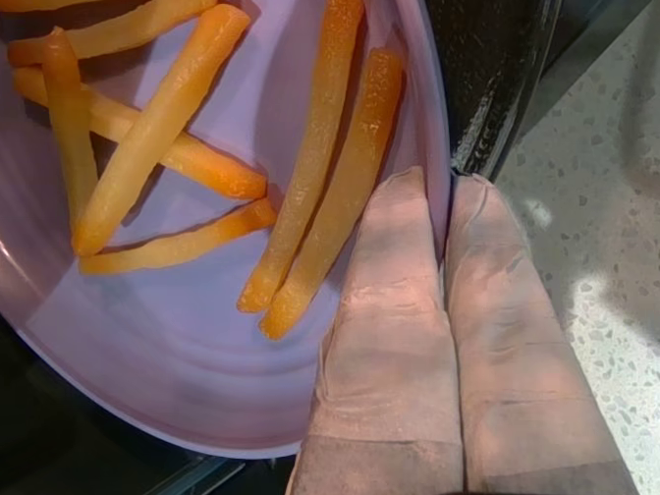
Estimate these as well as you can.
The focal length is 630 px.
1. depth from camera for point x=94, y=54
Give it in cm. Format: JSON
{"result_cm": 17.3}
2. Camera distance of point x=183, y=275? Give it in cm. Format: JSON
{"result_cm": 19.4}
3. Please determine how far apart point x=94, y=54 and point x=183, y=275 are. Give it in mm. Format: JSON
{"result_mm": 67}
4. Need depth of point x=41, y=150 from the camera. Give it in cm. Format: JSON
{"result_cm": 20.7}
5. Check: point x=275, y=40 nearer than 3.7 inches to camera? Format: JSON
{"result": false}
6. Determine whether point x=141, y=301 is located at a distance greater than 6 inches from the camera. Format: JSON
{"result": true}
